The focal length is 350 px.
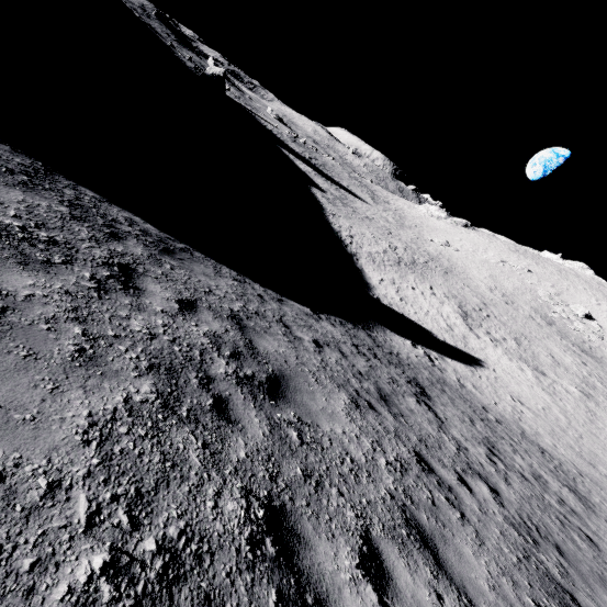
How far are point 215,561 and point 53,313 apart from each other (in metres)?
2.58

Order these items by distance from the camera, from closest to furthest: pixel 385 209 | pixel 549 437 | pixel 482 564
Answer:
pixel 482 564
pixel 549 437
pixel 385 209

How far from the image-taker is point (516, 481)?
869 centimetres

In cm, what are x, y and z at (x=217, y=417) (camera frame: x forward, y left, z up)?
(352, 88, -116)

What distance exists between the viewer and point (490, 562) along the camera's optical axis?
4.42m

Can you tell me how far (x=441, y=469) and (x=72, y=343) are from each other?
620 centimetres

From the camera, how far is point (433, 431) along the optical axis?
8.33 meters

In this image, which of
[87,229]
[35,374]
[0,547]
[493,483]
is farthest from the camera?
[493,483]

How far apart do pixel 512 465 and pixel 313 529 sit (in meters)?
9.05

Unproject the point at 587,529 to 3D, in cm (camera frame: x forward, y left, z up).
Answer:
(845, -656, -524)

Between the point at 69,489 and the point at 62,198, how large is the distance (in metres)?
5.69

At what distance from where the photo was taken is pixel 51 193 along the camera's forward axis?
577 cm

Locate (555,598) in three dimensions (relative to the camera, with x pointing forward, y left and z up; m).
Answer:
(4.65, -3.22, -3.79)

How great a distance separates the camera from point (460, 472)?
690cm

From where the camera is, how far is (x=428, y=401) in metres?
11.1

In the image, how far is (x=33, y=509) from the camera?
69.6 inches

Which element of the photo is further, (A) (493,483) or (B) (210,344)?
(A) (493,483)

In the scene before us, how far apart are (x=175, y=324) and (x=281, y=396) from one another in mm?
1780

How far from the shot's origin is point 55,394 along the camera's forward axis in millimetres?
2458

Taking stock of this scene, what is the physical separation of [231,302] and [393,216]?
64.7m

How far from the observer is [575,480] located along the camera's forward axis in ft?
41.7

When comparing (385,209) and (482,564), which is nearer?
(482,564)

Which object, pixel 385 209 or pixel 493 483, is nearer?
pixel 493 483
